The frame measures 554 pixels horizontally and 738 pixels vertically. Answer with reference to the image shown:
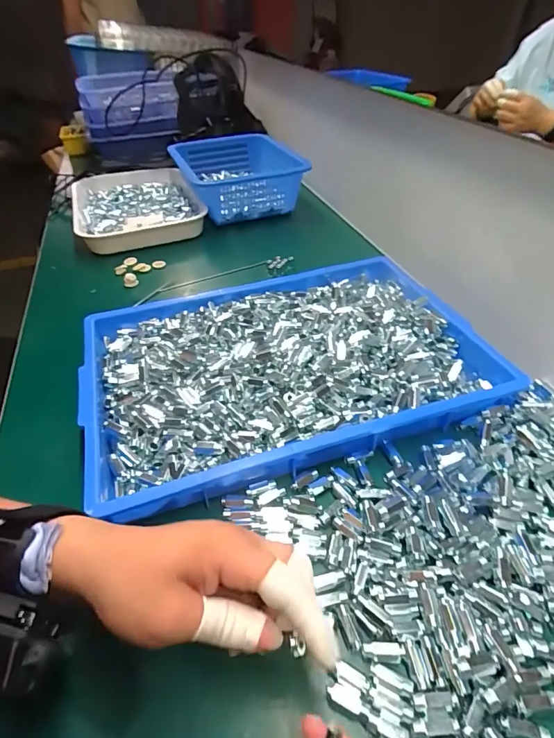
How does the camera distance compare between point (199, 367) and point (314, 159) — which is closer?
point (199, 367)

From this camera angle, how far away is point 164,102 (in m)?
1.054

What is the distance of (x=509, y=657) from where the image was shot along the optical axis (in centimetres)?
26.5

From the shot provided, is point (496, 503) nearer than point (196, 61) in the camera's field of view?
Yes

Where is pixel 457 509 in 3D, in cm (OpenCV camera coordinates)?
(15.4, 11.9, 35.6)

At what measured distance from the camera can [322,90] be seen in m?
0.975

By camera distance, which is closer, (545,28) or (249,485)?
(249,485)

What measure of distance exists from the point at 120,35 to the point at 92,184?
54.8 centimetres

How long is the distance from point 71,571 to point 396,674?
21.5 cm

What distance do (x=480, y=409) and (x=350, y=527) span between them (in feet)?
0.623

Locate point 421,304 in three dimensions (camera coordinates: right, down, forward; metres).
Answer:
(0.178, -0.080, 0.516)

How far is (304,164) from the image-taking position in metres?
0.773

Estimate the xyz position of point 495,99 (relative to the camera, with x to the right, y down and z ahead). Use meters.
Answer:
(0.547, -0.676, 1.051)

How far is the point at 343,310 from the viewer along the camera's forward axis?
20.17 inches

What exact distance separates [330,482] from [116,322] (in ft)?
1.086

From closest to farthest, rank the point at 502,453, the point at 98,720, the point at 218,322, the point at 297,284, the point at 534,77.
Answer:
the point at 98,720, the point at 502,453, the point at 218,322, the point at 297,284, the point at 534,77

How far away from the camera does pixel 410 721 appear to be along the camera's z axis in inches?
9.97

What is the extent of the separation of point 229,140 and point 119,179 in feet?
0.907

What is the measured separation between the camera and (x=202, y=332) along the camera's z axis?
496 mm

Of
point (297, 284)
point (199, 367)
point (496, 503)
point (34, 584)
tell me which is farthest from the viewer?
point (297, 284)

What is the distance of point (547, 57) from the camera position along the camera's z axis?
116.6cm

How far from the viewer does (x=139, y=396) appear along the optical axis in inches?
17.00

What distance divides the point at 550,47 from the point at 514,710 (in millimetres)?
1533
